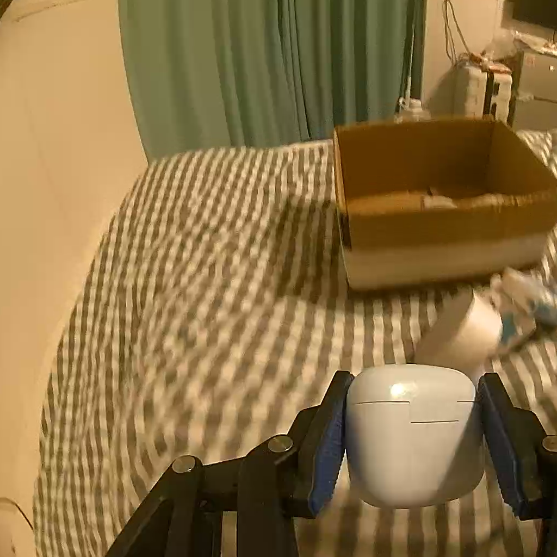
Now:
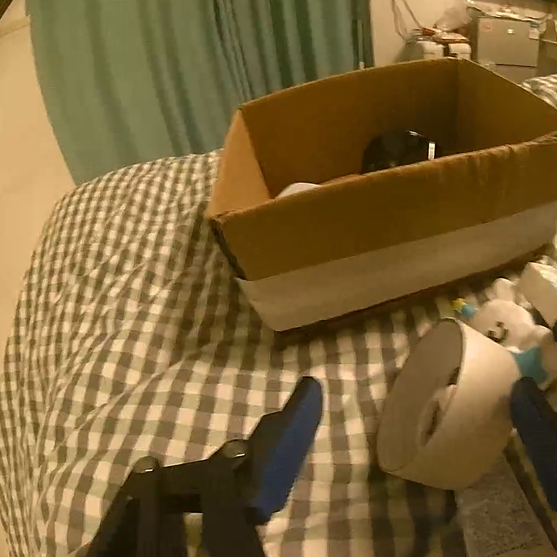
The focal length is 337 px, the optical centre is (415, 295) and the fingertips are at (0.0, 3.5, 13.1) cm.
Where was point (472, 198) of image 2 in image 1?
[489, 225]
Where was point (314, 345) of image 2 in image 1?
[376, 302]
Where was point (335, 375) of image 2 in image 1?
[388, 322]
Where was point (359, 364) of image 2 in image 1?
[404, 317]
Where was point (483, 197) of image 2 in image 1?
[496, 225]
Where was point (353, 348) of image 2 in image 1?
[401, 307]
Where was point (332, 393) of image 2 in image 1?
[385, 332]
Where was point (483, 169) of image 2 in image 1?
[498, 209]
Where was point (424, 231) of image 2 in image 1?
[459, 240]
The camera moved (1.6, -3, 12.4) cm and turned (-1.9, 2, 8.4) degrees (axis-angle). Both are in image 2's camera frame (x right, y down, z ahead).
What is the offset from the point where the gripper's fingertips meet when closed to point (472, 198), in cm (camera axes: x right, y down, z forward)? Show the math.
In image 1: (489, 225)
Lens distortion: small
Without the rotation = (489, 225) rotated by (1.9, -2, -8.4) degrees = (466, 205)
Shift in y = 205 - 198 = 7 px, too small to triangulate
Estimated depth ~ 16.8 cm
Right of the camera ~ 3.0 cm
Down from the camera ~ -5.1 cm
From the fingertips = (right, down, depth) - fingertips = (3.0, -5.1, 16.8) - (0.0, 3.5, 13.1) = (3.0, -8.6, 3.7) cm
Is that point where the fingertips would close? no
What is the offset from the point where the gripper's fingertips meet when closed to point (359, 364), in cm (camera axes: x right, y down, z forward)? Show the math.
In image 1: (404, 317)
Lens distortion: small
Without the rotation = (404, 317) rotated by (1.9, -2, -8.4) degrees = (395, 308)
Shift in y = 308 - 364 = -56 px
Pixels from centre = 308 - 295 = 13 px
Depth = (focal length * move down - pixels from centre * move ahead) / shift = (337 * (-3) - 13 * 12.4) / (-56) = (-1011 - 161.2) / (-56) = -1172.2 / (-56) = 20.9 cm
Right of the camera = (x - centre x) * depth / focal length = (359 - 415) * 20.9 / 337 = -3.5 cm
Down from the camera = (y - centre y) * depth / focal length = (364 - 295) * 20.9 / 337 = 4.3 cm
From the fingertips = (right, down, depth) - fingertips = (-3.5, 4.3, 20.9) - (0.0, 3.5, 13.1) = (-3.5, 0.8, 7.8) cm
Is that point where the fingertips would close? no
